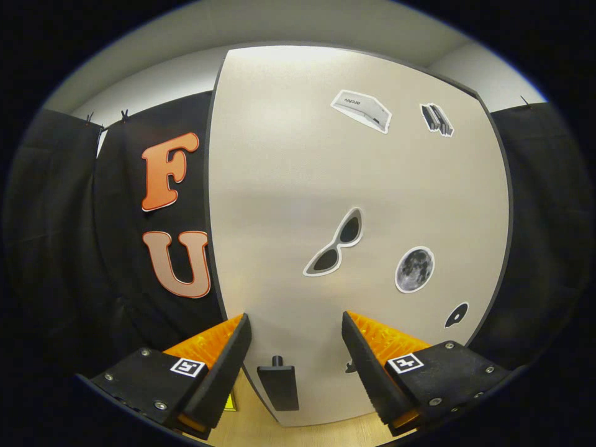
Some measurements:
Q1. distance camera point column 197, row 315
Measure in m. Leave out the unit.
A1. 0.623

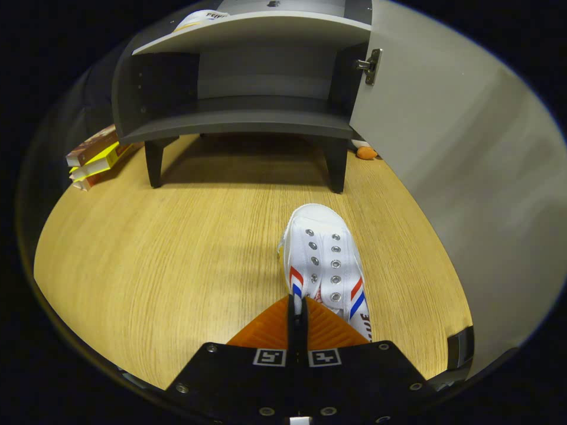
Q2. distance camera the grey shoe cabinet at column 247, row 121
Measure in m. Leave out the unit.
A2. 0.226

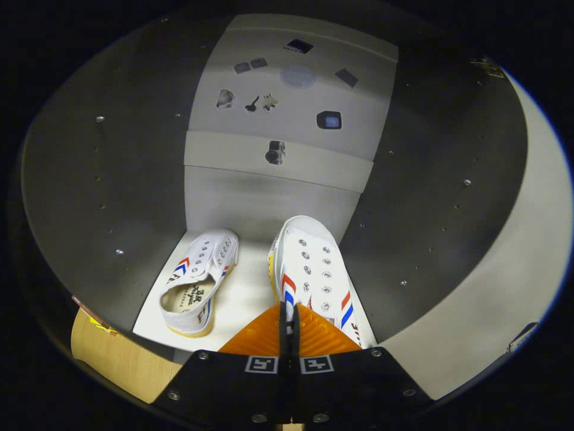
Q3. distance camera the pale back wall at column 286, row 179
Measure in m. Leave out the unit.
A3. 0.348

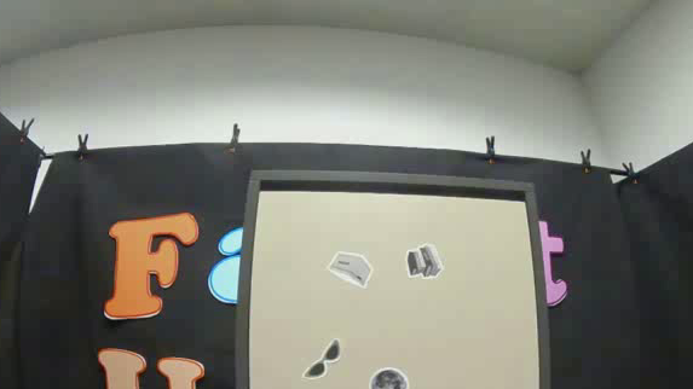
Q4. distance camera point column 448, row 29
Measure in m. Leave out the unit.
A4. 1.952

